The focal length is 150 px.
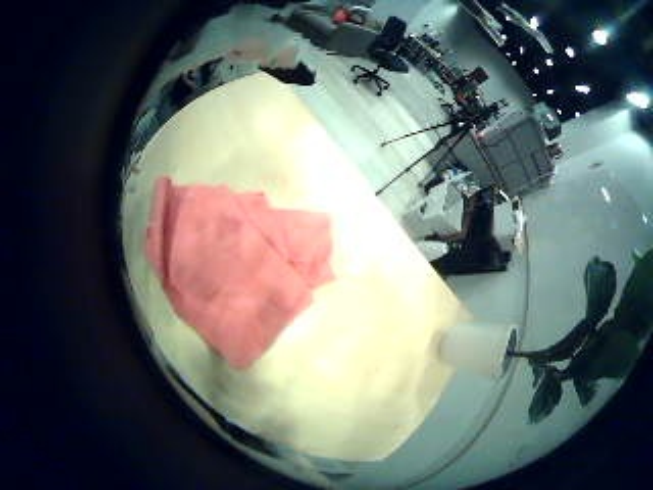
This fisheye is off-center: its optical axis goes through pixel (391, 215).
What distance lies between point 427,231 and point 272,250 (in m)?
1.285

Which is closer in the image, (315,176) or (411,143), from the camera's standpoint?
(315,176)

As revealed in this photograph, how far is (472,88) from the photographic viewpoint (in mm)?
3692

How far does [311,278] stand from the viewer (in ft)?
0.770

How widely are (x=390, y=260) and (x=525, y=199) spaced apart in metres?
1.935

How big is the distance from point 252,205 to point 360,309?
0.973ft

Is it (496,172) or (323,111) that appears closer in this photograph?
(323,111)

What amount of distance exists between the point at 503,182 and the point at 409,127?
1519 mm

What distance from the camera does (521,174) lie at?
1.414 m

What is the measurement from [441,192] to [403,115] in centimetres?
159.7

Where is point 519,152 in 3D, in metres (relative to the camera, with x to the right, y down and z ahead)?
(1.417, -0.710, 1.303)

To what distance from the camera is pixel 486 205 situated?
1285 mm

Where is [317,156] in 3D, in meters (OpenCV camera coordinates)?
(-0.179, -0.143, 0.331)

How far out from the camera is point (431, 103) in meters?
3.193

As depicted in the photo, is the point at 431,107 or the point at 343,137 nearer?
the point at 343,137

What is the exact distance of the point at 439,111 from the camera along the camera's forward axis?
10.936ft

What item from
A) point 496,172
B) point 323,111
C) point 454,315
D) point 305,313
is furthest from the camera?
point 496,172

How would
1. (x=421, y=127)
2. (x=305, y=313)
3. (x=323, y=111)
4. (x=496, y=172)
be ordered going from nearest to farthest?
(x=305, y=313) → (x=323, y=111) → (x=496, y=172) → (x=421, y=127)

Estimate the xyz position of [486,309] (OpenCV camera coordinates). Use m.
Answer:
(0.696, 0.685, 0.899)

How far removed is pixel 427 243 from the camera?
1.170m

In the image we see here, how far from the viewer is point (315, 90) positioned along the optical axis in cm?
124.9

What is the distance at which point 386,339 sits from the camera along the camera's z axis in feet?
0.994

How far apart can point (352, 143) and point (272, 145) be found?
121.2 cm
